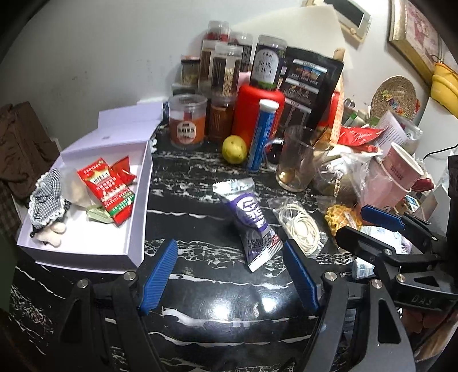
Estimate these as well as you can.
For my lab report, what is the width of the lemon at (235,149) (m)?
0.052
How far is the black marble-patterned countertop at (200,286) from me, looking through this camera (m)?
0.195
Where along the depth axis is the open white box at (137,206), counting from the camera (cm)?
21.0
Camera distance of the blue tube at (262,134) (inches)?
11.6
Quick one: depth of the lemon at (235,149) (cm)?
33.2
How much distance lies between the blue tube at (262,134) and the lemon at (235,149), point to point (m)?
0.062
